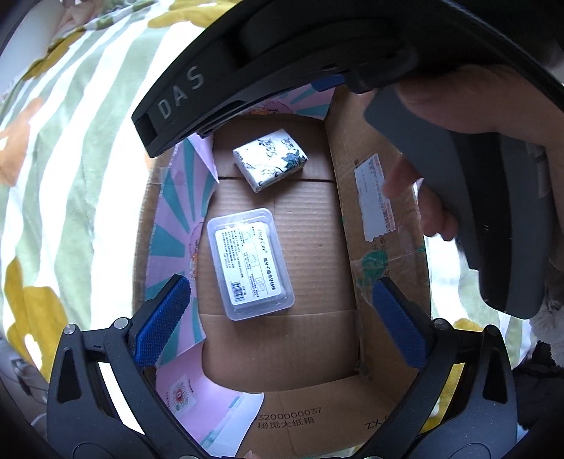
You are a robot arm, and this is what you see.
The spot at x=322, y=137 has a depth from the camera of 25 cm.
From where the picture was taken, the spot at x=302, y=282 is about 20 cm away.
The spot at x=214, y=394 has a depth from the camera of 13 cm.
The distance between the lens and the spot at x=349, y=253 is 19 cm.
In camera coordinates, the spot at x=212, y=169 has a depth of 19 cm.
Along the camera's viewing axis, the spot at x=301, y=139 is 24 cm out.
